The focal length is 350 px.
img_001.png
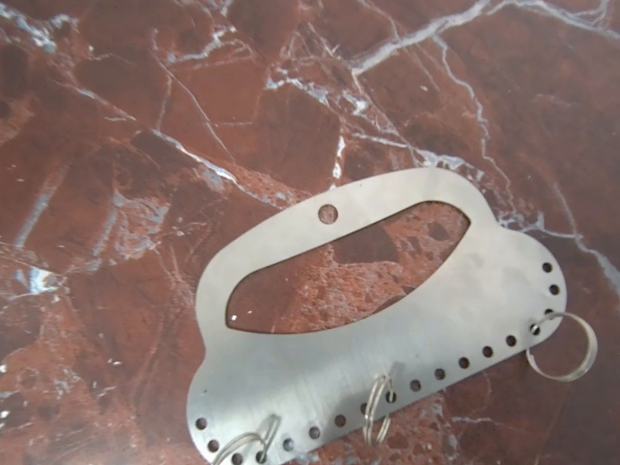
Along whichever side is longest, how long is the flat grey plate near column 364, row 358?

13.8 cm

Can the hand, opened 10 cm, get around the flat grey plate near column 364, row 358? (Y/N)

Y

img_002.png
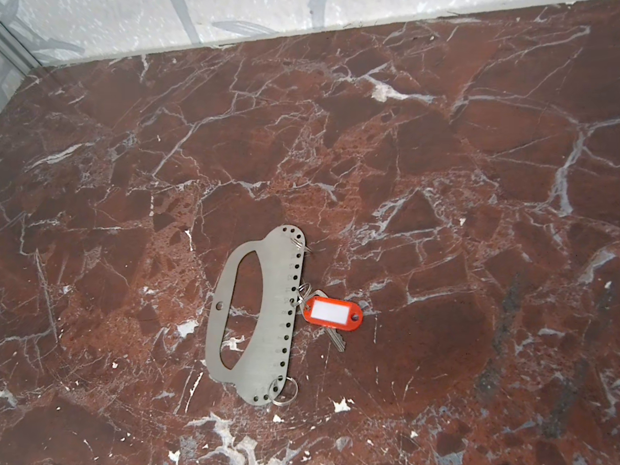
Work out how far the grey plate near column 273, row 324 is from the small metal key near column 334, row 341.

5.5 cm

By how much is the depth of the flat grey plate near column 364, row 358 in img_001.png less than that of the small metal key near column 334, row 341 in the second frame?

14.4 cm

